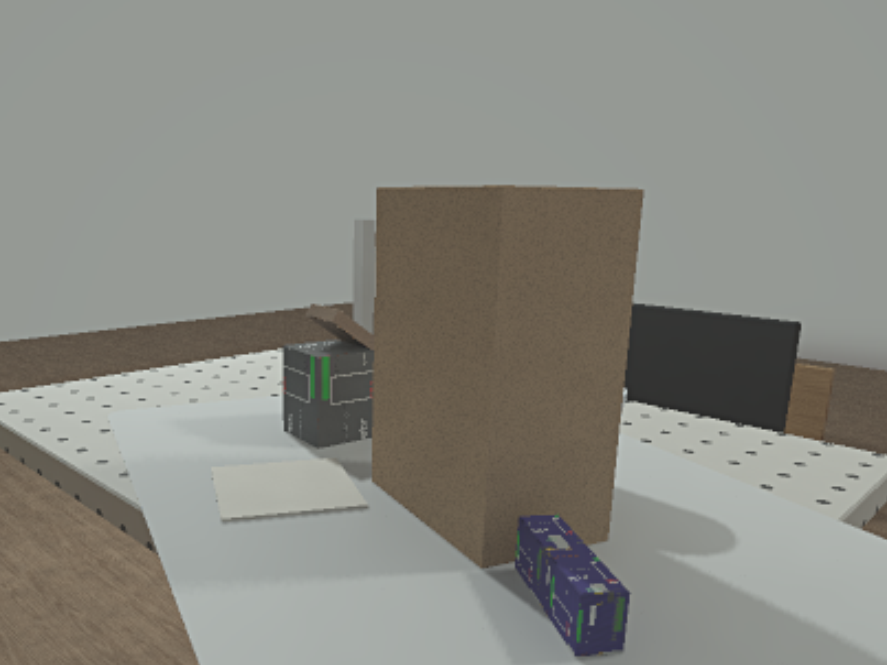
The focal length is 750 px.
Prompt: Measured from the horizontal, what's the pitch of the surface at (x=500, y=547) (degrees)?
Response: 90 deg

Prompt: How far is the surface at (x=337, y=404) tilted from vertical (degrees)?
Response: 0 deg

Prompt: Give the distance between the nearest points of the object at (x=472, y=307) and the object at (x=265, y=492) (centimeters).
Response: 1.6 cm

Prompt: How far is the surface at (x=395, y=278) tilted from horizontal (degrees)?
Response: 90 deg

